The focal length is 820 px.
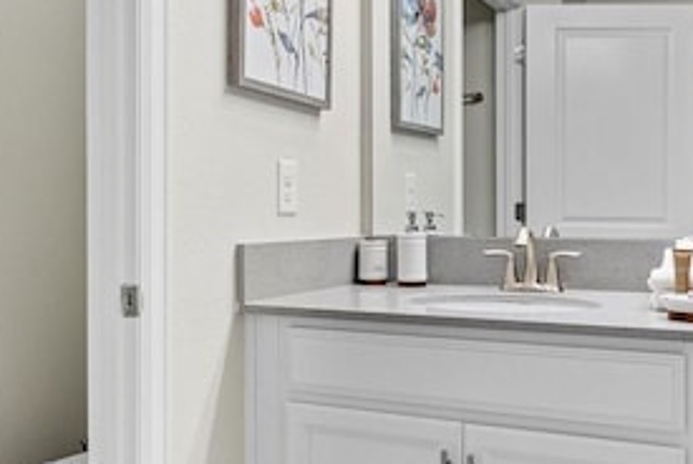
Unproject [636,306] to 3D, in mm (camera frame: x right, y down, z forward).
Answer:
(576, 147, 1584)

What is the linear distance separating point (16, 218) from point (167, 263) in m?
1.13

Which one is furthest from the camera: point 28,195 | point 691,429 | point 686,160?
point 28,195

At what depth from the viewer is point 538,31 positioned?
1.96m

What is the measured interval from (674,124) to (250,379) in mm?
1083

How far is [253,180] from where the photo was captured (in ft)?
5.55

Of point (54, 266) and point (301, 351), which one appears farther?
point (54, 266)

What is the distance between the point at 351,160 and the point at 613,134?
25.0 inches

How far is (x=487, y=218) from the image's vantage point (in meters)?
2.01

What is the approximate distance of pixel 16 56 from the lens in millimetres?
2395

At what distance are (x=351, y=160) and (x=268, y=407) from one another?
26.9 inches

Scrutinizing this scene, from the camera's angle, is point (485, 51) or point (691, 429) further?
point (485, 51)

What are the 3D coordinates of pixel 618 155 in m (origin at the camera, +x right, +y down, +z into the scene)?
(0.63, -0.18, 1.86)

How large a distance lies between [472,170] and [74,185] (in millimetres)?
1263

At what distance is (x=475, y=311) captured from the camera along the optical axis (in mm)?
1565

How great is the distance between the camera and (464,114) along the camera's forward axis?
6.74ft

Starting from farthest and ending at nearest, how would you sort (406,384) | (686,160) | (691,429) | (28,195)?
(28,195) > (686,160) > (406,384) > (691,429)

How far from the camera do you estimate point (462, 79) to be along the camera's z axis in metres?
2.06

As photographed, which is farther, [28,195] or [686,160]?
[28,195]

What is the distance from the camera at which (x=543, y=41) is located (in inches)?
76.9

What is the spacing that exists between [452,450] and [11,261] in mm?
1500

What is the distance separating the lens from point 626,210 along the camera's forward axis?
1.84 m

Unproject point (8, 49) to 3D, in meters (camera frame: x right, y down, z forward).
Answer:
(-0.94, -0.51, 2.37)
